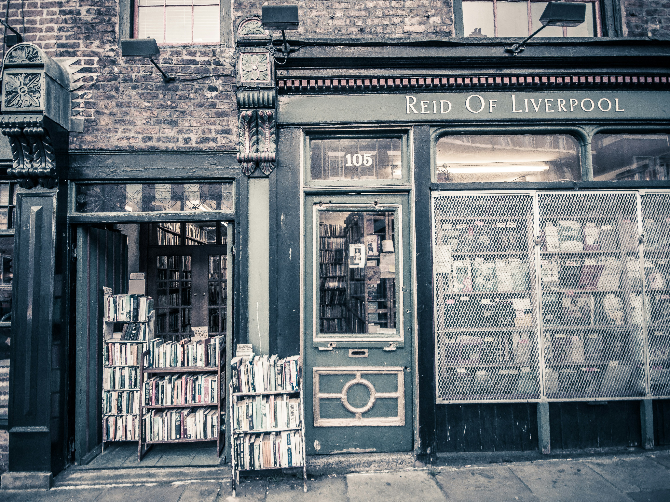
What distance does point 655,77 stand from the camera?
14.5ft

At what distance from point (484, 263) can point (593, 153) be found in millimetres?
1928

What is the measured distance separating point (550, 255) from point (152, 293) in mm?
5770

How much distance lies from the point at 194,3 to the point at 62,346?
14.0 ft

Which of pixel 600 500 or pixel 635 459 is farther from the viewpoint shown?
pixel 635 459

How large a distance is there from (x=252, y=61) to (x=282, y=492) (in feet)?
14.7

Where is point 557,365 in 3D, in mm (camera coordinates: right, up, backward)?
(2493, -1293, -4213)

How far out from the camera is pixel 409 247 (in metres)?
4.21

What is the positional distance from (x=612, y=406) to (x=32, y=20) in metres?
8.03

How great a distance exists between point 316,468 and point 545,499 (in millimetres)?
2155

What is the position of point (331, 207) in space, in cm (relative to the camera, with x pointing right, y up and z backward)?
(-5, 51, -417)

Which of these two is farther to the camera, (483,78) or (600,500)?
(483,78)

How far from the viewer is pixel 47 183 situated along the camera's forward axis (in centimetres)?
371

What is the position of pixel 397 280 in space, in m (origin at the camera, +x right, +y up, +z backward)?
(0.71, -0.35, -4.22)

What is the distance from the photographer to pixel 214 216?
3982 millimetres

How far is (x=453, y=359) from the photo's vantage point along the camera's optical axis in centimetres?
411

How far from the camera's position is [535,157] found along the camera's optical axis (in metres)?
4.46

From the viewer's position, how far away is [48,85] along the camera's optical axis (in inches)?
141

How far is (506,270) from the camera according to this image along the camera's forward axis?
4.26 m

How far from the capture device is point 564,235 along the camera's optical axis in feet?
14.1

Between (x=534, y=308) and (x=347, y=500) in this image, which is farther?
(x=534, y=308)
